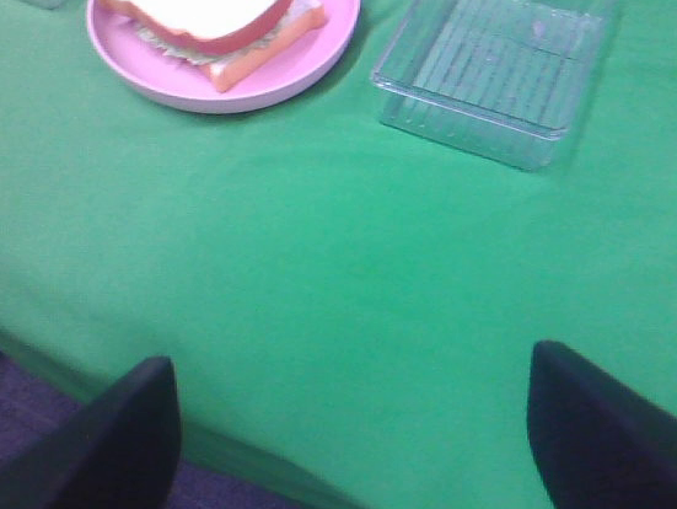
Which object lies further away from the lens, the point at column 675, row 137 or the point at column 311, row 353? point at column 675, row 137
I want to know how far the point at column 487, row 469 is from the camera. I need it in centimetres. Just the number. 32.7
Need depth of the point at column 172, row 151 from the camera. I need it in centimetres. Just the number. 43.0
